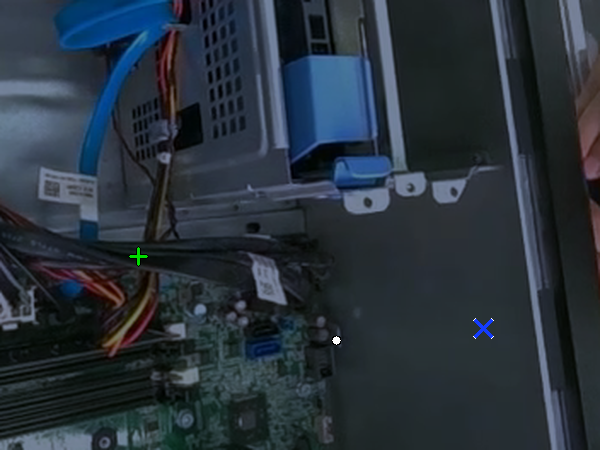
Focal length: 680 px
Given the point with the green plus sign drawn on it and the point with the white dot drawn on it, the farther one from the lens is the point with the white dot drawn on it.
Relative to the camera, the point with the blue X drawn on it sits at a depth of 25.9 centimetres.
